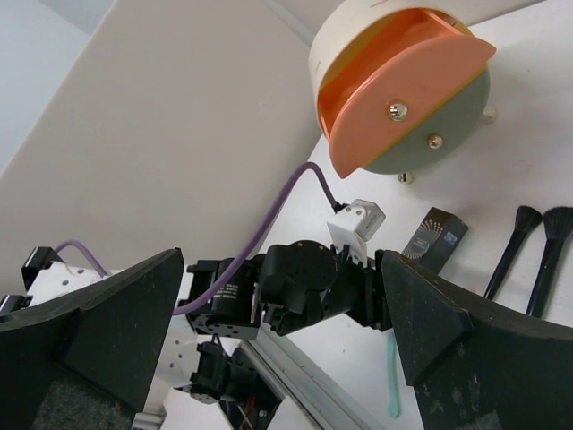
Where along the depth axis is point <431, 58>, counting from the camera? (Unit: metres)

0.36 m

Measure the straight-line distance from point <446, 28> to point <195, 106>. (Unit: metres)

0.61 m

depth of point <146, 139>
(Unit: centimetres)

79 cm

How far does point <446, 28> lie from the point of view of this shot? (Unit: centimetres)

38 cm

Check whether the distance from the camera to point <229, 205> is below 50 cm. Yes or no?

no

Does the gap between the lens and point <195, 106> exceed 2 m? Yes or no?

no

